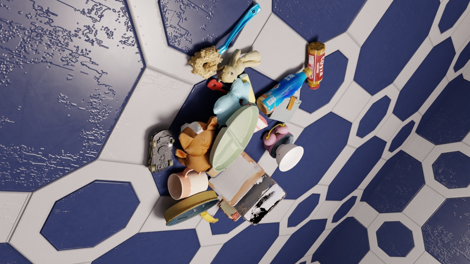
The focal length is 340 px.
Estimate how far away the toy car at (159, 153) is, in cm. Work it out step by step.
Opposite edges: (163, 129), (160, 171)
Real size ≈ 11.9 cm
Size in pixels = sqrt((163 - 160)^2 + (171 - 129)^2) = 42 px
Distance from the camera = focal length * real size / size in pixels = 340 * 11.9 / 42 = 96.3 cm
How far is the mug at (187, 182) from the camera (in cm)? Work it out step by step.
Opposite edges: (168, 189), (207, 175)
Real size ≈ 13.3 cm
Size in pixels = sqrt((207 - 168)^2 + (189 - 175)^2) = 41 px
Distance from the camera = focal length * real size / size in pixels = 340 * 13.3 / 41 = 110.3 cm
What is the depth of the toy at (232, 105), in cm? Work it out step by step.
Opposite edges: (250, 84), (217, 121)
Real size ≈ 14.6 cm
Size in pixels = sqrt((250 - 217)^2 + (121 - 84)^2) = 50 px
Distance from the camera = focal length * real size / size in pixels = 340 * 14.6 / 50 = 99.3 cm
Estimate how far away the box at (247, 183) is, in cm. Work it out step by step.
Opposite edges: (211, 176), (258, 223)
Real size ≈ 23.9 cm
Size in pixels = sqrt((258 - 211)^2 + (223 - 176)^2) = 66 px
Distance from the camera = focal length * real size / size in pixels = 340 * 23.9 / 66 = 123.1 cm
